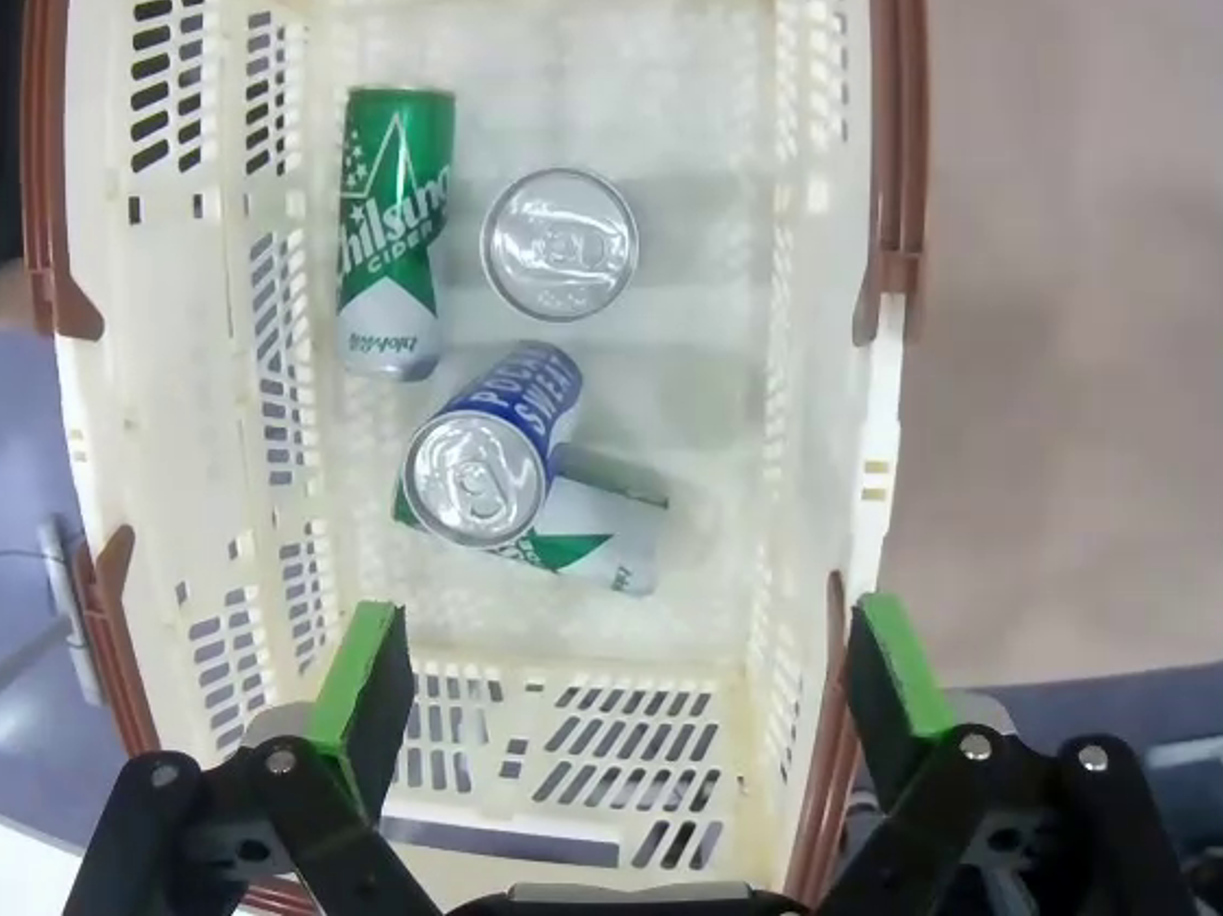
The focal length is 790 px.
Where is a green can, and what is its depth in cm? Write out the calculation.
Pixel: (400, 129)
Endpoints: (384, 375), (401, 87)
Span in pixels = √((401 − 384)² + (375 − 87)²) = 289 px
Actual span ≈ 13.0 cm
Distance from the camera = focal length × actual span ÷ span in pixels = 790 × 13.0 ÷ 289 = 35.5 cm
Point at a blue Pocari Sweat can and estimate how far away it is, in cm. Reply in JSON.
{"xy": [482, 459], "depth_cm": 26.5}
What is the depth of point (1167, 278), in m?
0.35
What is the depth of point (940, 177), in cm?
35.2
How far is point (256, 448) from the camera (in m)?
0.34
